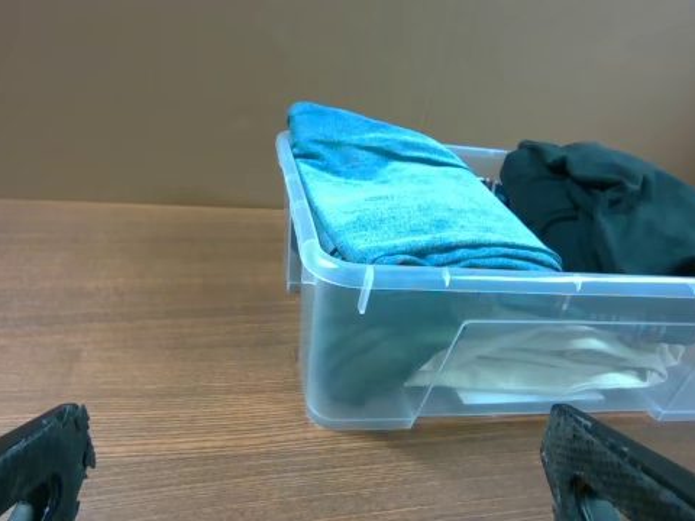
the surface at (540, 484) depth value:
0.31 m
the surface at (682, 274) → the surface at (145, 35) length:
0.53 m
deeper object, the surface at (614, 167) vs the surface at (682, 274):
the surface at (614, 167)
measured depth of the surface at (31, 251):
0.45 m
